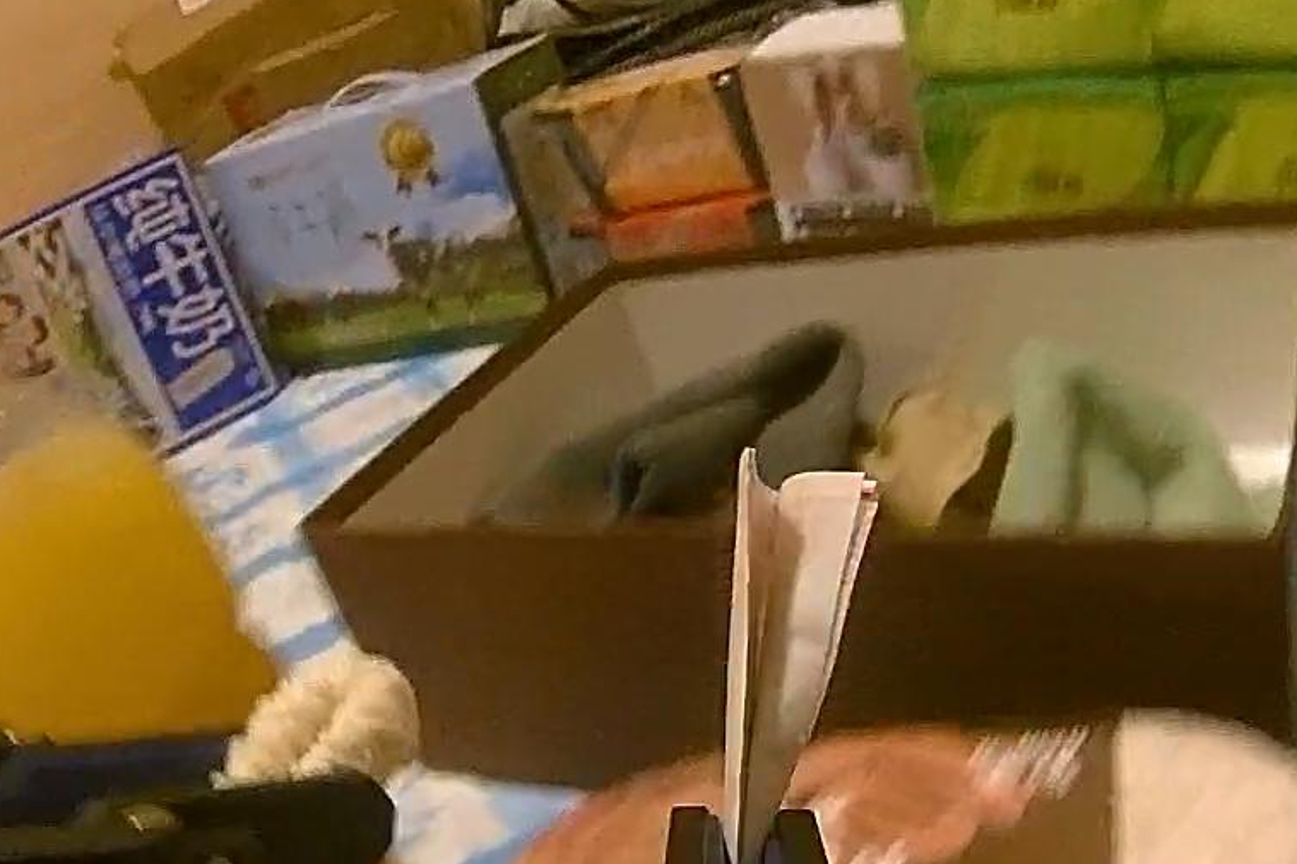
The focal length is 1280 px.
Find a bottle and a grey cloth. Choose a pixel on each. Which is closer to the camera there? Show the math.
Bottle: at (60, 589), depth ≈ 25.8 cm
Grey cloth: at (669, 457), depth ≈ 50.2 cm
Comparison: 25.8 < 50.2
Closer to the camera: bottle
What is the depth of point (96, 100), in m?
1.488
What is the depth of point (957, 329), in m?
0.562
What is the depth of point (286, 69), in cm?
128.2
